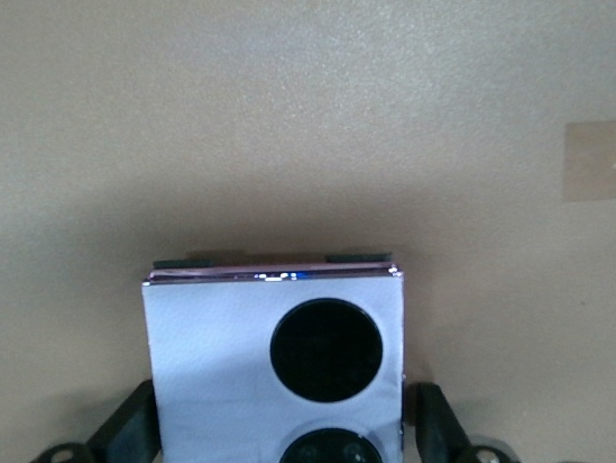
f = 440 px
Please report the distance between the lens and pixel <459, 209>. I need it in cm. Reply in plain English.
The depth is 13.3cm.
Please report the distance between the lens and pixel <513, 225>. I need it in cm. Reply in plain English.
The depth is 13.3cm.
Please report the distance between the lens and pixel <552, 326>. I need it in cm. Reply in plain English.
The depth is 13.9cm.
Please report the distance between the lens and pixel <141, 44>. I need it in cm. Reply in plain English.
The depth is 12.7cm.
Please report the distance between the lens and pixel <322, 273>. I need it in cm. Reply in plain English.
The depth is 12.4cm.
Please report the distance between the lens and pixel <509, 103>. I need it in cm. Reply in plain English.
The depth is 12.7cm.
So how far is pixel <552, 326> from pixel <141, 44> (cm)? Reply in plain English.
15.4cm or so.
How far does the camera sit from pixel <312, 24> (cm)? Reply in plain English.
About 12.5cm.
